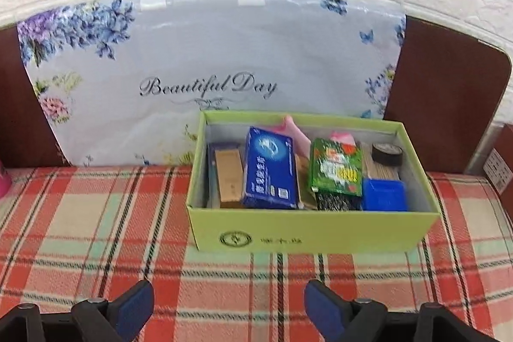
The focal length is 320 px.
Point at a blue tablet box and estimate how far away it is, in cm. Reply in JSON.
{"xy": [270, 186], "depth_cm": 33.6}
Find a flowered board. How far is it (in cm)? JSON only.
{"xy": [124, 72], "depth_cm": 35.7}
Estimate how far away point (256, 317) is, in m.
0.329
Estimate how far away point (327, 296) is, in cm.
11.6
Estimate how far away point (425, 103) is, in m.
0.371
